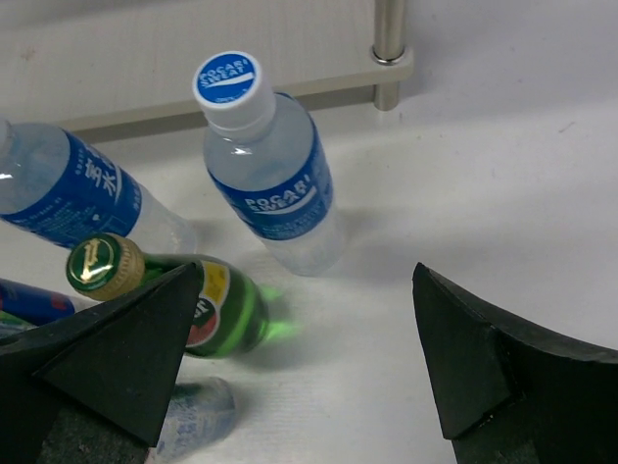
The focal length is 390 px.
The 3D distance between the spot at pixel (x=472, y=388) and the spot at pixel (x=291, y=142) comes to 0.130 metres.
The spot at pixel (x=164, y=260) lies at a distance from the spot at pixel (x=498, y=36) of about 0.395 metres.
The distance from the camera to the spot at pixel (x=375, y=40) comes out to 0.311 metres.
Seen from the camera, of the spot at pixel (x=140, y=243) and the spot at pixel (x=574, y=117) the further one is the spot at pixel (x=574, y=117).
